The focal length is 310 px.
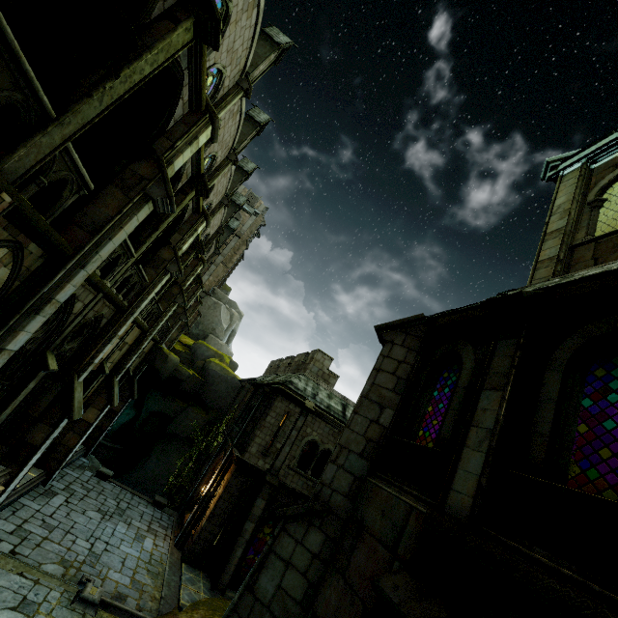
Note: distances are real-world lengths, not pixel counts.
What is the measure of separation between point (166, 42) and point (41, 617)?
39.9 ft

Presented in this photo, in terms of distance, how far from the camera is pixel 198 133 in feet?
29.1

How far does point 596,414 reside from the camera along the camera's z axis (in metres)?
6.68

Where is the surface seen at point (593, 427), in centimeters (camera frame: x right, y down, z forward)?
(600, 250, 652)

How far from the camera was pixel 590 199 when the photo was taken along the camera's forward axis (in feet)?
22.5

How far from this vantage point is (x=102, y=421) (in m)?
21.4

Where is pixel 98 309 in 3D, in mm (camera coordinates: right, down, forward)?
(-7275, 17, 10703)

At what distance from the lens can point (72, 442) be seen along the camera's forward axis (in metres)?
15.8

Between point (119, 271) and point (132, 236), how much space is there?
1.29 m

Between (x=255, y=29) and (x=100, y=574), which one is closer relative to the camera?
(x=100, y=574)

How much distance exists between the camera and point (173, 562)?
15.2 m

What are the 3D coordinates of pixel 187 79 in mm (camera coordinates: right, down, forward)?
(-3082, -5833, 7859)

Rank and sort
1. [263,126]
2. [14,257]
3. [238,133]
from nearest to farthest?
1. [14,257]
2. [238,133]
3. [263,126]

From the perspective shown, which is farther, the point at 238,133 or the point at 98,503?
the point at 238,133

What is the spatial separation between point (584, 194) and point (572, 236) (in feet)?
4.39

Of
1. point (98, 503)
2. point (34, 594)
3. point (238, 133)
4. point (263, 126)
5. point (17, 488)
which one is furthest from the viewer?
point (263, 126)

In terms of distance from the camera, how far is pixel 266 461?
56.4ft

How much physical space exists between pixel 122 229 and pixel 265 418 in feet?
43.0

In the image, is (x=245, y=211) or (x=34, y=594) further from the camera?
(x=245, y=211)

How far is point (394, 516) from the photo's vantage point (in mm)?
4586

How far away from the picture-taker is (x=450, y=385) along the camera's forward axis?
6.36 m

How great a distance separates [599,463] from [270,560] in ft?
21.5

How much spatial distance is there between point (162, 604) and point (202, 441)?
581 inches
